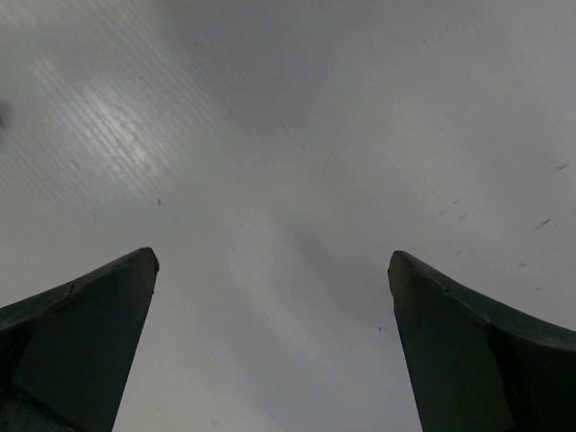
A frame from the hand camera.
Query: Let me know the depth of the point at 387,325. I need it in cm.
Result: 26.9 centimeters
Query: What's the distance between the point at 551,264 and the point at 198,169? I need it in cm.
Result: 23.3 centimeters
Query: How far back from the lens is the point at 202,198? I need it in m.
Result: 0.254 meters
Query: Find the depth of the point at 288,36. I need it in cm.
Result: 23.8 centimeters
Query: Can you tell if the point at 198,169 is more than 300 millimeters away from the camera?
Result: no
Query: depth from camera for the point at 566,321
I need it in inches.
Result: 10.6 inches
